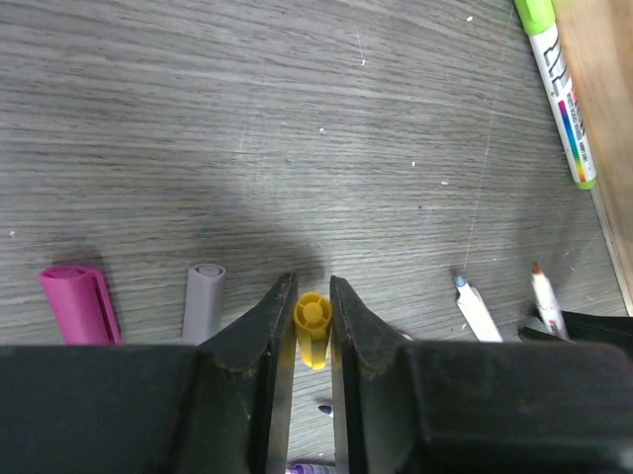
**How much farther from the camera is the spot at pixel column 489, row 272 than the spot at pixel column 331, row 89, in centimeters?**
7.9

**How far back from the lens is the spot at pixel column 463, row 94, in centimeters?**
15.9

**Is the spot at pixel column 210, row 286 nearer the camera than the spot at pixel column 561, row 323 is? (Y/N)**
Y

